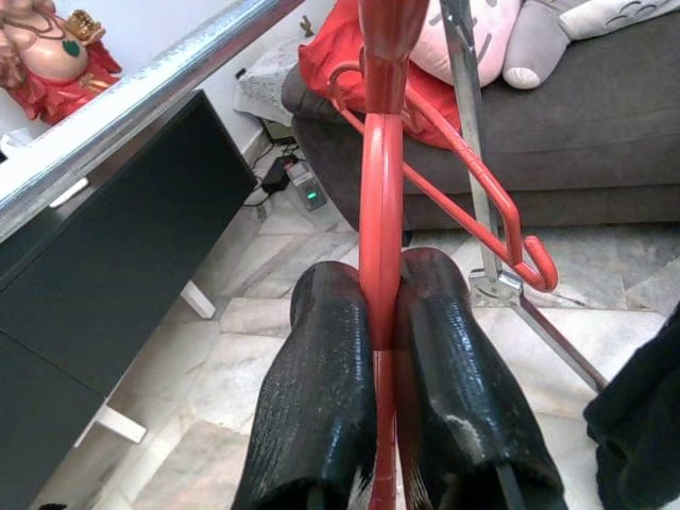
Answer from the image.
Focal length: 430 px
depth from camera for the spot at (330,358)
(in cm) 6.4 cm
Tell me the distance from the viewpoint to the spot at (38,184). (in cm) 16.8 cm
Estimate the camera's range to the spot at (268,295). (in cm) 130.6 cm
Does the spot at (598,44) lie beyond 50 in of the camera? no
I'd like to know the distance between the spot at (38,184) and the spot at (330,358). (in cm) 16.3 cm
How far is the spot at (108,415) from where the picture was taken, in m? 1.019 m
